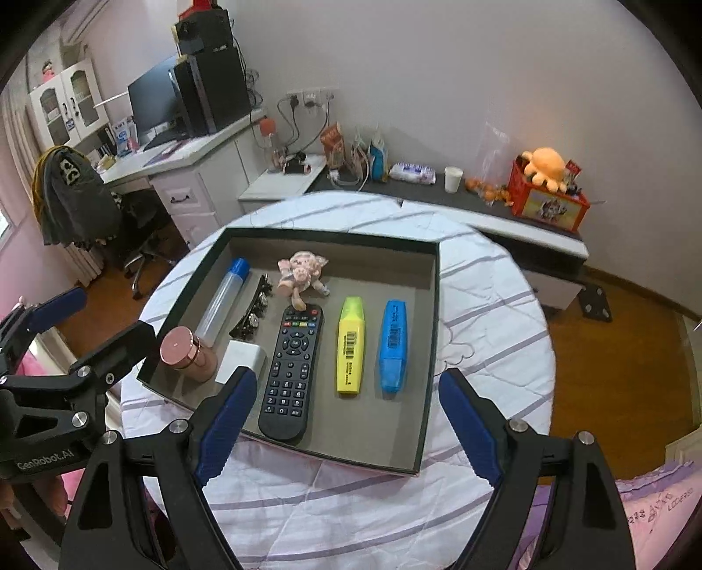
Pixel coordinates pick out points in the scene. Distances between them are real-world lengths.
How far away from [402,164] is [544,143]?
2.140 feet

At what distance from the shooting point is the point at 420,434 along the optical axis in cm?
18.1

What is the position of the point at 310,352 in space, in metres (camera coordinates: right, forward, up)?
(-0.035, 0.262, -0.051)

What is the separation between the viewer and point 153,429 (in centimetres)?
22.6

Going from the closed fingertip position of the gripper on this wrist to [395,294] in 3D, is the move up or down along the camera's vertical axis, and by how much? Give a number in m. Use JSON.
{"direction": "up", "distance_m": 0.044}

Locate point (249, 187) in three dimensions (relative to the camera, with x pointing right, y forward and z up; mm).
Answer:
(-425, 1063, 497)

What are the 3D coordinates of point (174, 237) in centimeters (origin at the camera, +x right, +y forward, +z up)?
(-122.0, 160.7, 44.9)

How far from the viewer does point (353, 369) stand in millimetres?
249

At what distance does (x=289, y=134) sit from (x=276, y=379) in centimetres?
122.6

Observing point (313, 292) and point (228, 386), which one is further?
point (313, 292)

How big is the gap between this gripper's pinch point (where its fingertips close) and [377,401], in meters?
0.129

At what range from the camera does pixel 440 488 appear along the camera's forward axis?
7.23 inches

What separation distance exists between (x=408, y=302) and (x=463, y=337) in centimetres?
7.4

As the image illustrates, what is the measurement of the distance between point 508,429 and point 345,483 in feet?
0.594

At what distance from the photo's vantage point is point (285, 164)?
3.472ft

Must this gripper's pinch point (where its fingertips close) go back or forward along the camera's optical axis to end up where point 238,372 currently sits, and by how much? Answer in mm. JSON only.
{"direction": "back", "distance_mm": 26}

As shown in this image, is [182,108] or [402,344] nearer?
[402,344]

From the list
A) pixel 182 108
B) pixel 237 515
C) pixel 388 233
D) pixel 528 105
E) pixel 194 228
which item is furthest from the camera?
pixel 194 228

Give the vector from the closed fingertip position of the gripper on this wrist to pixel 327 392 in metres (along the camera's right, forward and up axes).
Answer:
(-0.019, 0.121, -0.052)

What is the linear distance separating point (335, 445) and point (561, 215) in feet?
3.673

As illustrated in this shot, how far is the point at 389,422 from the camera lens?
227mm

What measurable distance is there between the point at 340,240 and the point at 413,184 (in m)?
0.849

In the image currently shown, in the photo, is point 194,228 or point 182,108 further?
point 194,228

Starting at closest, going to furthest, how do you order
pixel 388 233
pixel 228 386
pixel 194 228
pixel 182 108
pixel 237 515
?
pixel 228 386, pixel 237 515, pixel 388 233, pixel 182 108, pixel 194 228

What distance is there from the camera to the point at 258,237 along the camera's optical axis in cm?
33.8

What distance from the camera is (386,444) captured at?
0.216m

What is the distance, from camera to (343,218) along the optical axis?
16.16 inches
